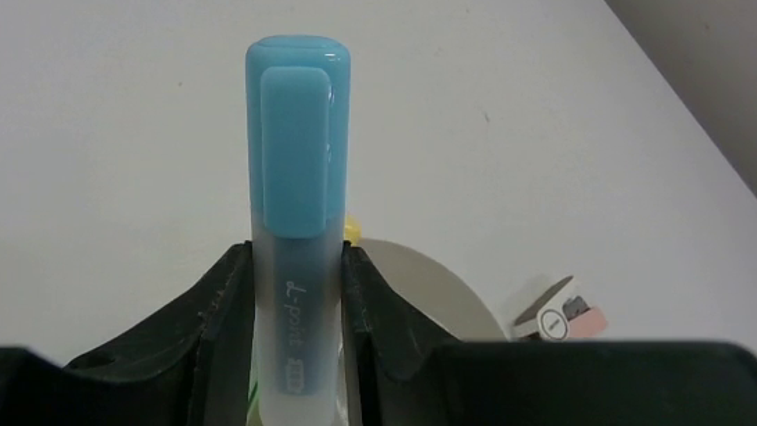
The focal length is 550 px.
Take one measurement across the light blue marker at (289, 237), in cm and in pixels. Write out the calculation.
True size ≈ 2.1 cm
Edges: (254, 237), (341, 237)
Size in the image = 341 - 254 = 87 px
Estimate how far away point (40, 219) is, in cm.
31.3
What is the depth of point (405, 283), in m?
0.265
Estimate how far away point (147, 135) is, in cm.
36.1
